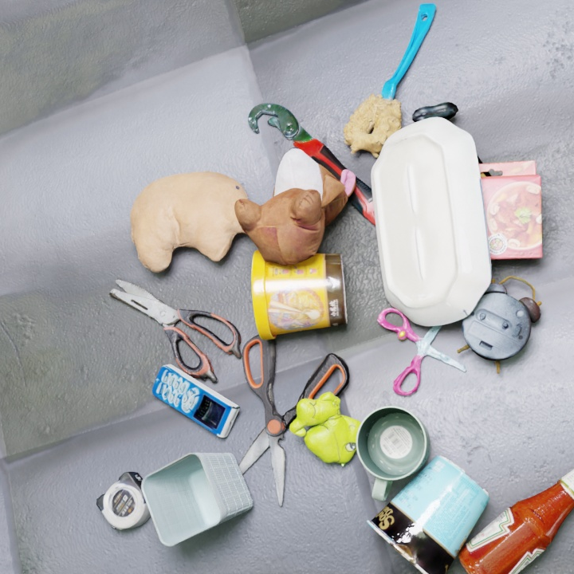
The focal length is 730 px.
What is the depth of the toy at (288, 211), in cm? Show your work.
Edges: (259, 251), (339, 173)
True span parallel to the image plane ≈ 14.4 cm
Span in pixels = √((339 - 259)² + (251 - 173)²) = 112 px
Distance = focal length · true span / span in pixels = 730 · 14.4 / 112 = 93.9 cm
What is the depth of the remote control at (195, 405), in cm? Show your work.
Edges: (156, 376), (233, 424)
True span parallel to the image plane ≈ 12.4 cm
Span in pixels = √((233 - 156)² + (424 - 376)²) = 91 px
Distance = focal length · true span / span in pixels = 730 · 12.4 / 91 = 99.5 cm
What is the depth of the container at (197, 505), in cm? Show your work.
Edges: (150, 514), (241, 472)
True span parallel to the image plane ≈ 12.6 cm
Span in pixels = √((241 - 150)² + (514 - 472)²) = 100 px
Distance = focal length · true span / span in pixels = 730 · 12.6 / 100 = 92.0 cm
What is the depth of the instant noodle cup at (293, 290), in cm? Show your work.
Edges: (250, 293), (345, 293)
True span parallel to the image plane ≈ 12.4 cm
Span in pixels = 345 - 250 = 95 px
Distance = focal length · true span / span in pixels = 730 · 12.4 / 95 = 95.3 cm
